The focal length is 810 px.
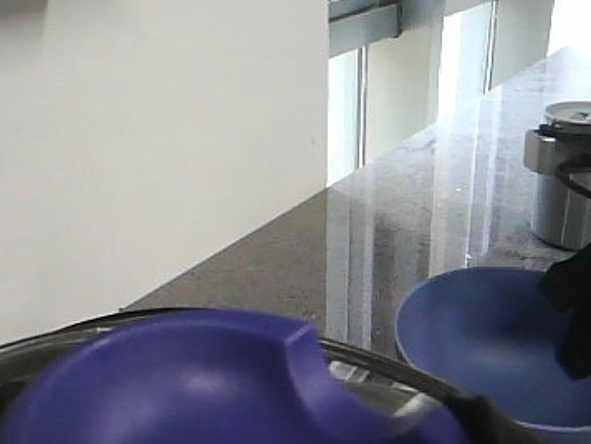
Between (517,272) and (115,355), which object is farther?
(517,272)

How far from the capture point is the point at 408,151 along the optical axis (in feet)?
3.458

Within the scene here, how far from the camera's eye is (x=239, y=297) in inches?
27.48

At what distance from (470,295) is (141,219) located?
28.0 centimetres

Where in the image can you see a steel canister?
(586, 178)

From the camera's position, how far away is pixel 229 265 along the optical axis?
0.751 meters

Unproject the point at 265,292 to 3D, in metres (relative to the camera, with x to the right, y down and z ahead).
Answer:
(-0.026, 0.061, 0.705)

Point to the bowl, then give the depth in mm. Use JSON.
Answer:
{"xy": [533, 365], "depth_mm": 536}

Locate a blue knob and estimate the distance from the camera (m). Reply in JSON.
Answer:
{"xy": [209, 431], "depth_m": 0.097}

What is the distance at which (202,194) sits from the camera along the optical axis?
0.740 meters

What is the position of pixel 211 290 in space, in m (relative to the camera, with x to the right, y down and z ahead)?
(-0.074, 0.060, 0.706)

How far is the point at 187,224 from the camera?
0.730 metres

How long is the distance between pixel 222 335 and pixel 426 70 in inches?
68.15

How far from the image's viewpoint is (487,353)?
0.539 meters

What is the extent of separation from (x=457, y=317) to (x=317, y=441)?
0.461 metres

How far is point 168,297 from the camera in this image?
0.695m

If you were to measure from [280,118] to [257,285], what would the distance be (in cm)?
19.7

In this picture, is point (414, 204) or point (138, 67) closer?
point (138, 67)

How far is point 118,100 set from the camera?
0.620 metres

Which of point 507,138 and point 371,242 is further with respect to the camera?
point 507,138
